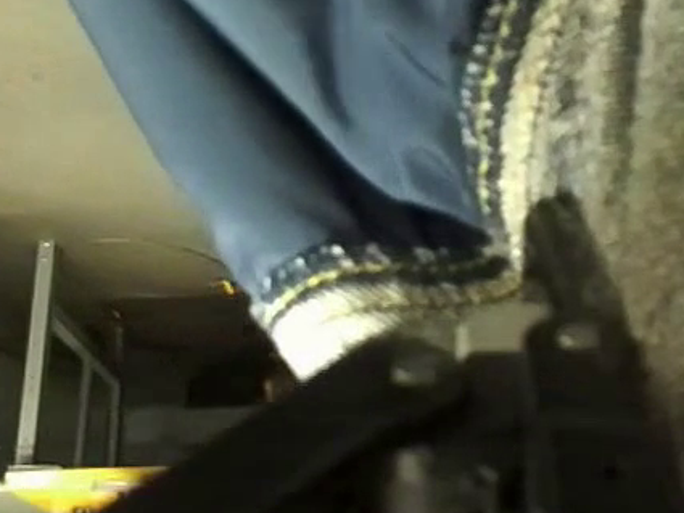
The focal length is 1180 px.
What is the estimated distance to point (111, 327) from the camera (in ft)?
15.00

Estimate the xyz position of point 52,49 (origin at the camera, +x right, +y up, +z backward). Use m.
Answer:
(-0.691, 0.497, -2.796)

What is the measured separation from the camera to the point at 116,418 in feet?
15.66

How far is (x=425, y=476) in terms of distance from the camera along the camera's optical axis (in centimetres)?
12.3

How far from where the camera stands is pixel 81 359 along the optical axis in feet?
14.58

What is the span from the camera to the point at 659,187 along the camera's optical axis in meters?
0.15

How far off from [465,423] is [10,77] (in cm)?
295.3

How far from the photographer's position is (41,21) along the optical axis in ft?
8.84

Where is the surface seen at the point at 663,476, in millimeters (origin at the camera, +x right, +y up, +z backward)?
(26, -18, -98)

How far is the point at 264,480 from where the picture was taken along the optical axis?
105mm

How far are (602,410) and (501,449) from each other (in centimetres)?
1.8

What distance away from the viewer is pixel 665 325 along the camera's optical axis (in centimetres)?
13.4

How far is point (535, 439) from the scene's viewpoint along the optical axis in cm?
10.4

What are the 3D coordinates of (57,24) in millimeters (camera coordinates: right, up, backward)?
(-660, 538, -2709)

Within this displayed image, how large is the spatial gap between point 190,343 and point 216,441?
4.67 metres
